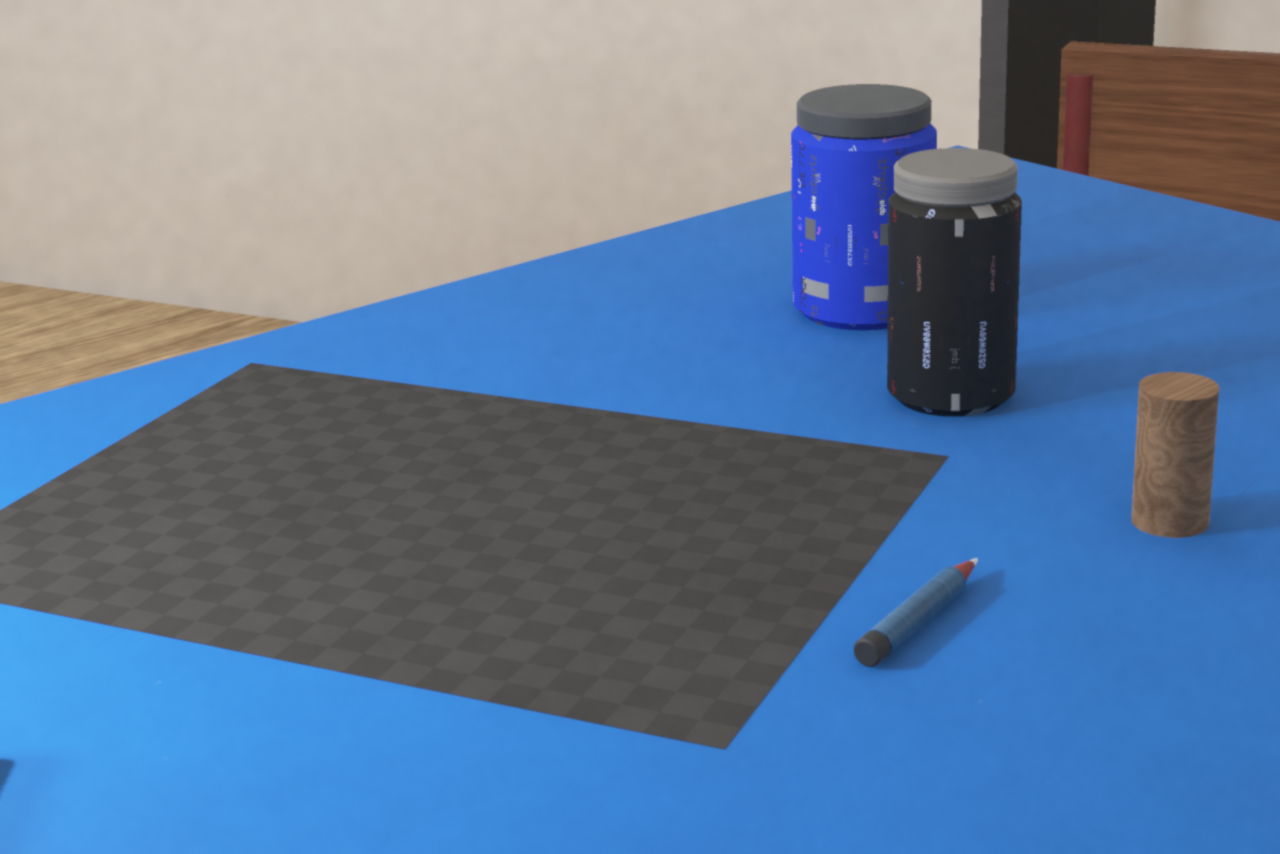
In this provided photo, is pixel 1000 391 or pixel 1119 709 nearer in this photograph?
pixel 1119 709

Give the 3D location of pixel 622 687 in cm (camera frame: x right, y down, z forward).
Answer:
(-0.7, 10.4, 81.8)

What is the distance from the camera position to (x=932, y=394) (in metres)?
1.060

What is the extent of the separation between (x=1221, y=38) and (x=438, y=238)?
146.6 cm

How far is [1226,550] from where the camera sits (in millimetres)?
911

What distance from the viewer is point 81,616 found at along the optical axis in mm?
894

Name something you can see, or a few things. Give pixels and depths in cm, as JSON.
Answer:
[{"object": "marker", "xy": [912, 614], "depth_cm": 84.3}, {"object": "jar", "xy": [849, 196], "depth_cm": 116.0}]

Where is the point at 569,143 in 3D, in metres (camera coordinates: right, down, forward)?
(-0.124, -0.498, 3.583)

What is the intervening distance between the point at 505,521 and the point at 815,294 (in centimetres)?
30.6

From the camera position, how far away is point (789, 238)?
1.368 meters

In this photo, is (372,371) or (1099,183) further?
(1099,183)

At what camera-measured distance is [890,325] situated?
107.1 cm

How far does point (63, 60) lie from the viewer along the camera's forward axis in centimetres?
402.2

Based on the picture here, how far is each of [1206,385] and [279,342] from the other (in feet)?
1.832

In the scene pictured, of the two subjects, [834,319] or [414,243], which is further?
[414,243]

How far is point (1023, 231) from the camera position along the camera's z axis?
1.362 m

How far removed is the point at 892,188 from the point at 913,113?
44 mm

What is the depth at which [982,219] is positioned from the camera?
1.022 metres
